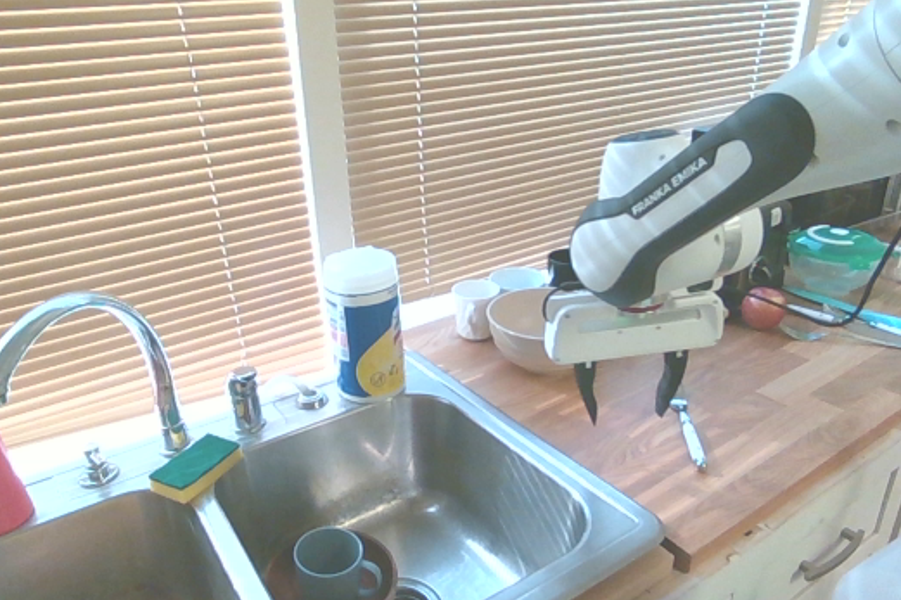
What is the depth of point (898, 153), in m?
0.429
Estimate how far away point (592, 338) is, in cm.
77.7
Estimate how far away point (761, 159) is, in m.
0.460
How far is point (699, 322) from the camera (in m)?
0.775
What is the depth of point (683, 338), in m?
0.783
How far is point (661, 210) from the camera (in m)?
0.540
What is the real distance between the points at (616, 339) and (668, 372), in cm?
8.7
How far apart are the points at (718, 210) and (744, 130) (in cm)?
5.9
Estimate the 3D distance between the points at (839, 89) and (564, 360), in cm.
42.1
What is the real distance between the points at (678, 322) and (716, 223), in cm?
28.8
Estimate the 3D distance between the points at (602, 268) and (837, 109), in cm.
21.7
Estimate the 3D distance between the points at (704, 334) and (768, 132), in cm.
37.6
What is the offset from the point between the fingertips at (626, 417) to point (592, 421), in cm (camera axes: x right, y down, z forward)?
-4.6, 0.2, -1.3
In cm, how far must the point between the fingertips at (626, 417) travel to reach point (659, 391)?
5.1
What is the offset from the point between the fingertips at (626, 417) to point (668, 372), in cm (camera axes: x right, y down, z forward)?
3.6, -6.0, -3.8
